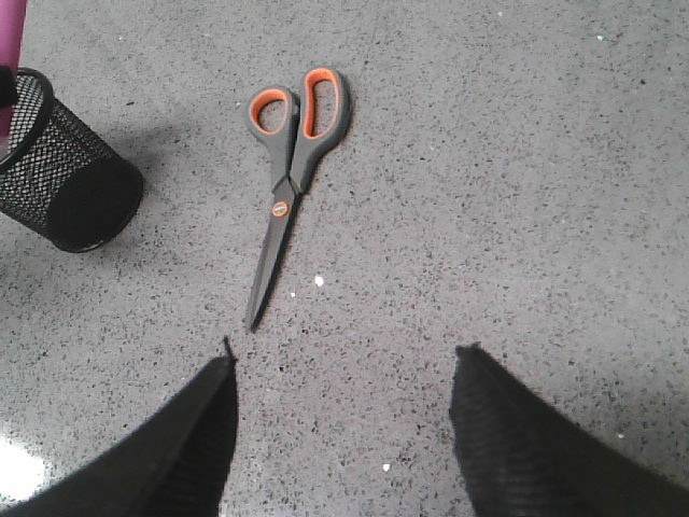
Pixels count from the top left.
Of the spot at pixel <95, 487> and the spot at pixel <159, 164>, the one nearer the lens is the spot at pixel <95, 487>.
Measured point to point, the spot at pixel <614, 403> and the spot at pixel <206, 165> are 29.9 cm apart.
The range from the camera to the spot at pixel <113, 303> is 35.4 cm.
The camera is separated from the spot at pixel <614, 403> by 24.3 cm.
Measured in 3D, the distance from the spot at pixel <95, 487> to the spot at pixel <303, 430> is 22.1 cm.
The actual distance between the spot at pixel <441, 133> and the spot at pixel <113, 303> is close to 24.4 cm.
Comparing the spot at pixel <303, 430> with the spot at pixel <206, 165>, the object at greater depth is the spot at pixel <206, 165>.
